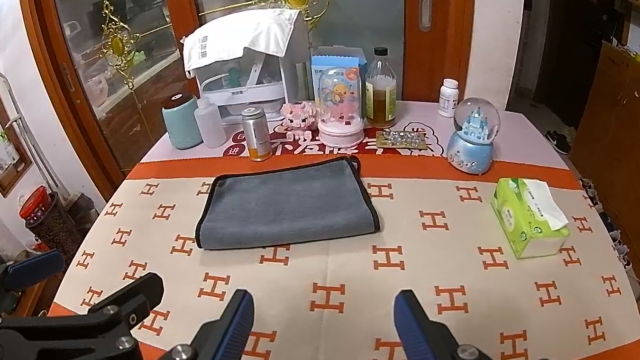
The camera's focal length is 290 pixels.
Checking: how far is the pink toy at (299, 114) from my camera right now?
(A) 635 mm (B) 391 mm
(A) 635 mm
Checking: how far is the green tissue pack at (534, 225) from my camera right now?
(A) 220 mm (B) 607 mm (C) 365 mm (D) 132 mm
(C) 365 mm
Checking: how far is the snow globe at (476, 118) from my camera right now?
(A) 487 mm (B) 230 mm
(A) 487 mm
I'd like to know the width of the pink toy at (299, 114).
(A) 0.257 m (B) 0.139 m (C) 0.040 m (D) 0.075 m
(D) 0.075 m
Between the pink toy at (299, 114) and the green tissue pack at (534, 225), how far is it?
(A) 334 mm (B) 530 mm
(B) 530 mm
